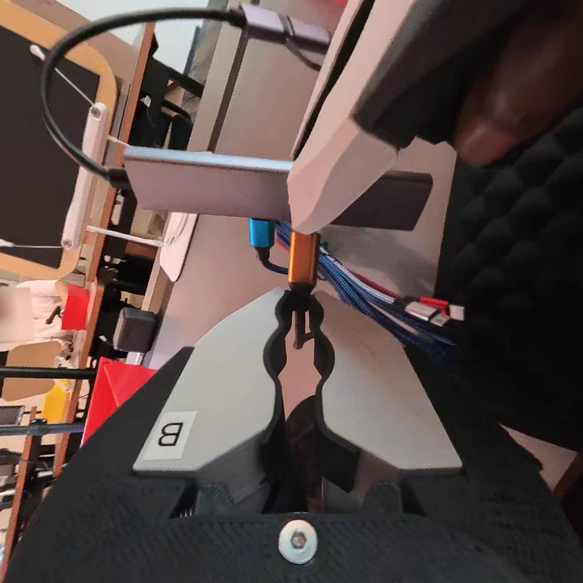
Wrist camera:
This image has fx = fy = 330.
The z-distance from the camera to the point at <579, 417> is 4.2 inches.
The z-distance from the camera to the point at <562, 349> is 4.5 inches.
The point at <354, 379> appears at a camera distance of 3.4 inches.
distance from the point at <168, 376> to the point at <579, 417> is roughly 5.4 inches
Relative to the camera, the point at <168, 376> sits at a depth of 3.6 inches.
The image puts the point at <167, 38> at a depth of 160.4 inches.
